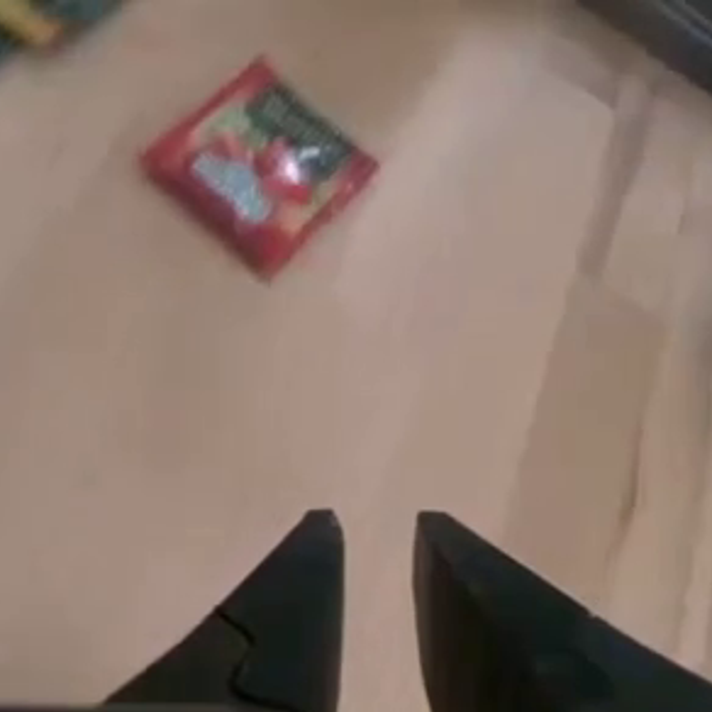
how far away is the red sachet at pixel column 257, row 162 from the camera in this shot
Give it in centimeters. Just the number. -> 30.2
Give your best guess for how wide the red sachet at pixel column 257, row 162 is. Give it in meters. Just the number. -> 0.064
